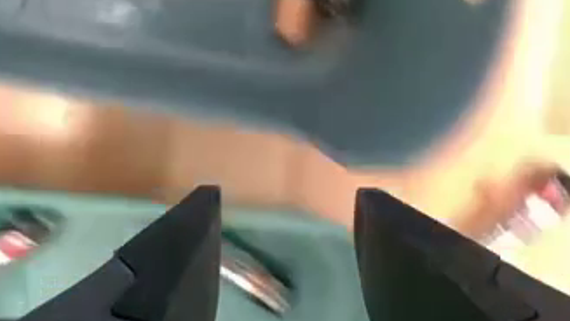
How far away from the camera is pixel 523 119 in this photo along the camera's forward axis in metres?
0.226

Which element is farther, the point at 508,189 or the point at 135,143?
the point at 508,189

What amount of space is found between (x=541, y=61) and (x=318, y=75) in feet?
0.294

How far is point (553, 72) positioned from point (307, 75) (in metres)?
0.099

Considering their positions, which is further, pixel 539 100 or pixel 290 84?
pixel 539 100

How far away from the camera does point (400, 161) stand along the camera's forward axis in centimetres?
13.5

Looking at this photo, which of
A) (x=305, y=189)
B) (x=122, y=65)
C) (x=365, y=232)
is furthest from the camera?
(x=305, y=189)

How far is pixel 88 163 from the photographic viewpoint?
0.649ft

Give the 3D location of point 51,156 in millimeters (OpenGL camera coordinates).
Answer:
(-83, 2, -195)

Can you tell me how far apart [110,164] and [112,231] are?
24 millimetres

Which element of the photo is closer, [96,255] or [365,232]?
[365,232]

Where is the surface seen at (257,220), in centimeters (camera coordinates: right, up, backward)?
(-1.1, -2.2, -20.8)

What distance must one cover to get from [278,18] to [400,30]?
4.2 cm

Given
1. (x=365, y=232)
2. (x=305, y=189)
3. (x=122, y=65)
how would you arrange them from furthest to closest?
(x=305, y=189) → (x=122, y=65) → (x=365, y=232)

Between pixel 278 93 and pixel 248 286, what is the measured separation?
6.9cm

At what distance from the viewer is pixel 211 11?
19.2 centimetres

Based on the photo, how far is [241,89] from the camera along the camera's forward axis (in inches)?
7.66

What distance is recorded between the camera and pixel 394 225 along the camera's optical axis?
0.089 m

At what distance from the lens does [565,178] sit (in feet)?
0.727

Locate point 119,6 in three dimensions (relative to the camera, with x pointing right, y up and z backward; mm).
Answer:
(-57, 53, -187)

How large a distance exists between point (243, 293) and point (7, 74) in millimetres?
114

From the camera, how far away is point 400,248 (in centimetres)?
8.5

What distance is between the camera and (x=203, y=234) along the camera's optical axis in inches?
3.29
